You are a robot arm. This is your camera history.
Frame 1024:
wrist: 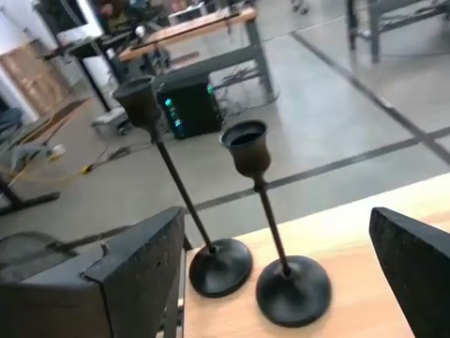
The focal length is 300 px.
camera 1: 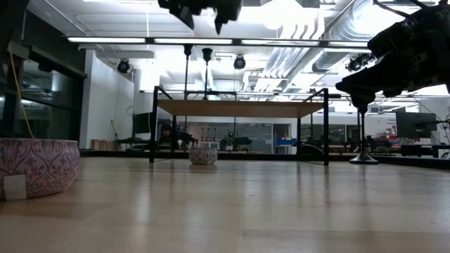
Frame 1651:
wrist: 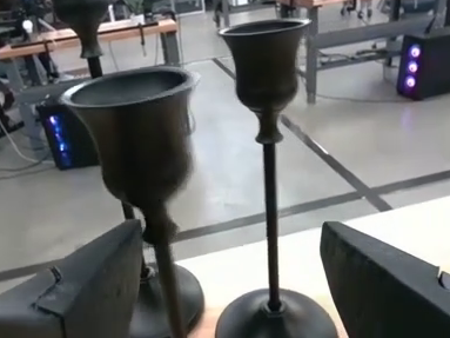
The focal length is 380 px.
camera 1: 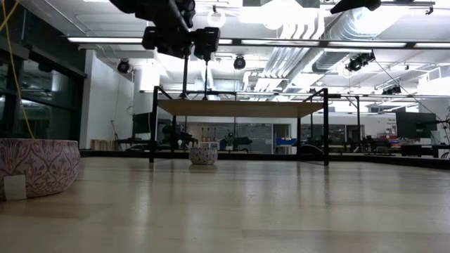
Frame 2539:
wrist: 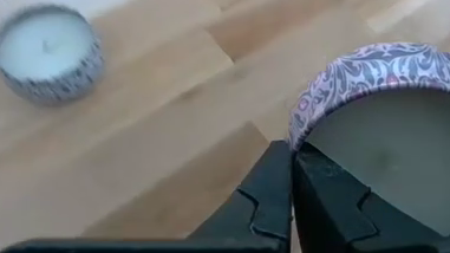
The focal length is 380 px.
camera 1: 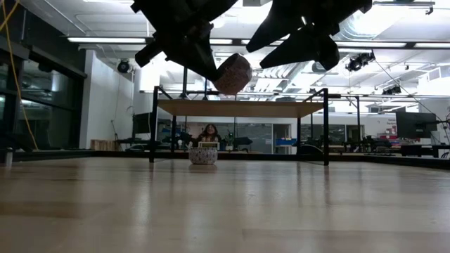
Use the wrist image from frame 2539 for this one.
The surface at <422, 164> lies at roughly 11 cm from the camera.
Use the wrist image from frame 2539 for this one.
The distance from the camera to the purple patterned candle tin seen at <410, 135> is 10 cm.
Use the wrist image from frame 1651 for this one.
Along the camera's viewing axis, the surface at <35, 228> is 204 cm out.
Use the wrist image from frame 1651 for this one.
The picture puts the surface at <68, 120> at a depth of 248 cm.
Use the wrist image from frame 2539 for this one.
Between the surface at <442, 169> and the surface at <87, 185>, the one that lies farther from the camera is the surface at <87, 185>.
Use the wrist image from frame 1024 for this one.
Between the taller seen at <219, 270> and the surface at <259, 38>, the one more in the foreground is the taller seen at <219, 270>.
